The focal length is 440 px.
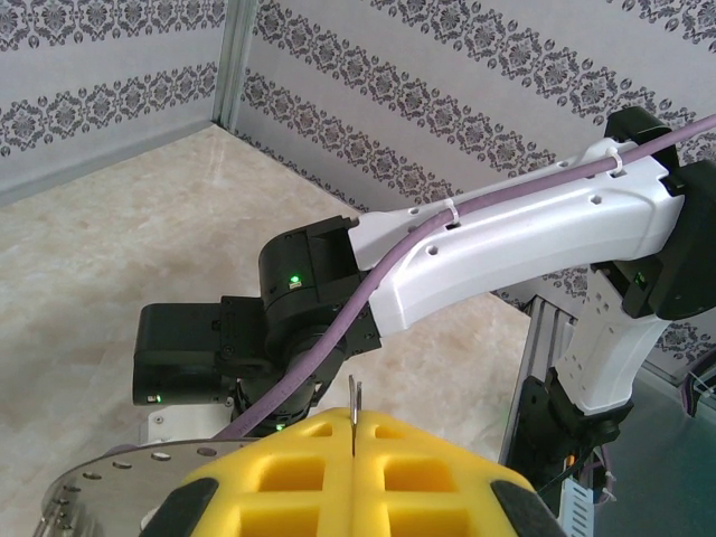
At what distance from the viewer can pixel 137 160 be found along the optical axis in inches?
28.34

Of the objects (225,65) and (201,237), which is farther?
(225,65)

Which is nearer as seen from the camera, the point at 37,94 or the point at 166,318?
the point at 166,318

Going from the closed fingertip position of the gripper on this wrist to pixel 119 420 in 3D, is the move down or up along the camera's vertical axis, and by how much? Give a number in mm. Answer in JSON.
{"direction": "down", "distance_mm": 112}

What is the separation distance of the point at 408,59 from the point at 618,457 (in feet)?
2.24

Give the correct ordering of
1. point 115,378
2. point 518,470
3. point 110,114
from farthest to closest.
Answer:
point 110,114 → point 518,470 → point 115,378

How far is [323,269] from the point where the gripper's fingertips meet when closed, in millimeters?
168

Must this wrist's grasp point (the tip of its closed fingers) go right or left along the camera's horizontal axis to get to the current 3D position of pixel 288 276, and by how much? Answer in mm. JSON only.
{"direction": "left", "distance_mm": 37}

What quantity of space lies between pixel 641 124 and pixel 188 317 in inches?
12.17

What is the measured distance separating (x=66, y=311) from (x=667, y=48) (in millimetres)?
815

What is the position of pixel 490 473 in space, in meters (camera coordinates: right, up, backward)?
(0.021, -0.031, -0.066)

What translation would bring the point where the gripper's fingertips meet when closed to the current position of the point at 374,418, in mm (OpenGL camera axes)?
(4, 5, 8)

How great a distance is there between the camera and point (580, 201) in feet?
0.80

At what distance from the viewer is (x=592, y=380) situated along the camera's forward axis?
0.42 meters

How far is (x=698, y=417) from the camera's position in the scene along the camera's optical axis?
0.73 meters

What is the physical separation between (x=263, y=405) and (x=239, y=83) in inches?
31.90

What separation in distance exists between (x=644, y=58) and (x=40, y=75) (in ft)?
2.63

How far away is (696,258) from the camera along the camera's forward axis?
0.832ft

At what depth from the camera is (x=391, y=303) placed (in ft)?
0.80

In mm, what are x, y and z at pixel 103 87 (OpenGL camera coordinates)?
(-371, 277, -653)

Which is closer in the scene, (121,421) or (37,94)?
(121,421)

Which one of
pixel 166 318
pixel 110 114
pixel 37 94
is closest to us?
pixel 166 318

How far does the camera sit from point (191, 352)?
0.872 feet

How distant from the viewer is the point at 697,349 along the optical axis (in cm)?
73.8

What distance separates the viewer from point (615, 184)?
0.25 meters

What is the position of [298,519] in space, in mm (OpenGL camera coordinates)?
(-7, -34, -60)

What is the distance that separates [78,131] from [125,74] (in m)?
0.11
